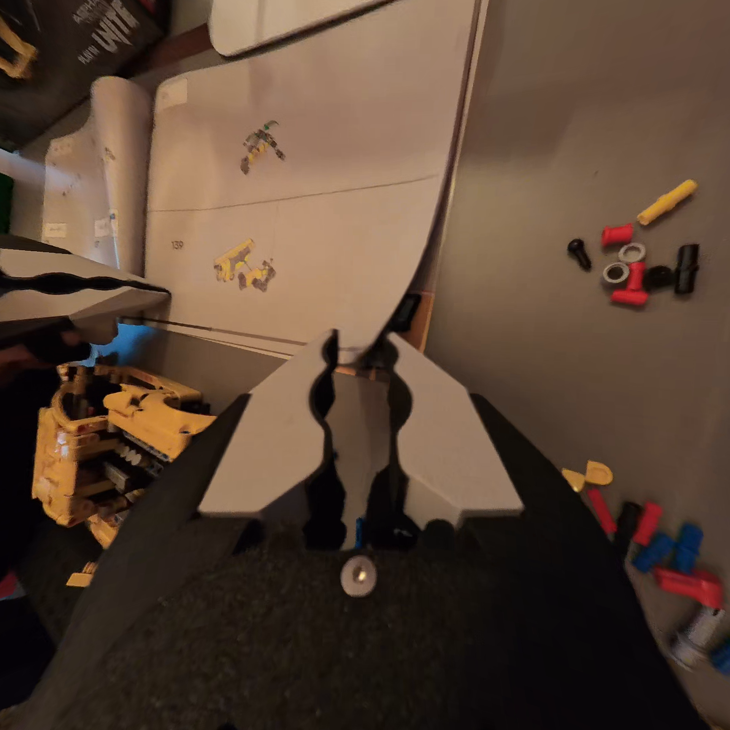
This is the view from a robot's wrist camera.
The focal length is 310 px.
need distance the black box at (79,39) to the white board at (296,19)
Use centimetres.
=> 23.0 centimetres.
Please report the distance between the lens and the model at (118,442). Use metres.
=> 0.225 metres.
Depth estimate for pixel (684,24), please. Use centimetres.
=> 11.0 centimetres.
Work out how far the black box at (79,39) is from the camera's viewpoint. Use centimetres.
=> 26.7 centimetres.
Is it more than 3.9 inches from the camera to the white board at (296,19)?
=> Yes.
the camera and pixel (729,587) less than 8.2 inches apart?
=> Yes.
